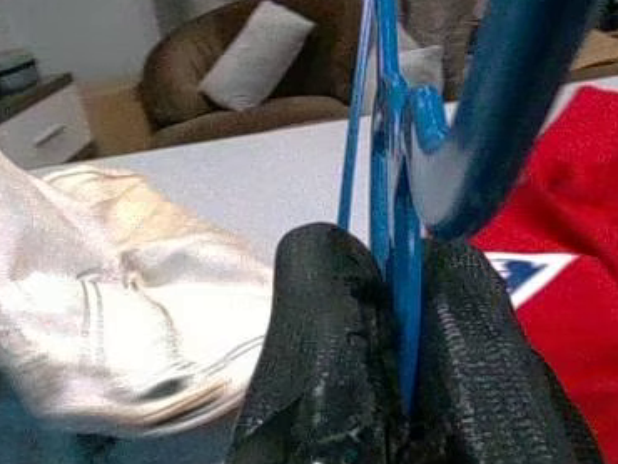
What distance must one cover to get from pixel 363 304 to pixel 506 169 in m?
0.02

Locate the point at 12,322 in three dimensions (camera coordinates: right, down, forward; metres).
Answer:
(-0.111, 0.034, 0.258)

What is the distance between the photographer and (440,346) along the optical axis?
68mm

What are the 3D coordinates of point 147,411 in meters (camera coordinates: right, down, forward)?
(-0.061, 0.068, 0.262)

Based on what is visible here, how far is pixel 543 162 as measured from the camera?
0.39m

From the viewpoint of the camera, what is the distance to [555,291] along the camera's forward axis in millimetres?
293

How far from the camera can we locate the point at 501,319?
0.232 feet

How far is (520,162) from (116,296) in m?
0.27

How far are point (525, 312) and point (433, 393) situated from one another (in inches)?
9.29

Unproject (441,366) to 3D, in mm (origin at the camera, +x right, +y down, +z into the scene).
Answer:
(13, 13, 67)

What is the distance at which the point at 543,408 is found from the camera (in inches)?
2.45

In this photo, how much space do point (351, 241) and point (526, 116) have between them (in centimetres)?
2.7

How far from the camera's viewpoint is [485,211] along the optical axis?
6.2 centimetres

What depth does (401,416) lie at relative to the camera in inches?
2.63

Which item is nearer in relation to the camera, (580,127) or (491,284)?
(491,284)

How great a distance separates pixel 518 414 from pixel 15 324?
23.7 cm

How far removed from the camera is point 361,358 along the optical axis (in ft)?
0.21

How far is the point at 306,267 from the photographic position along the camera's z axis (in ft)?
0.25

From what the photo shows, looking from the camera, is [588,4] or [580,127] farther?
[580,127]
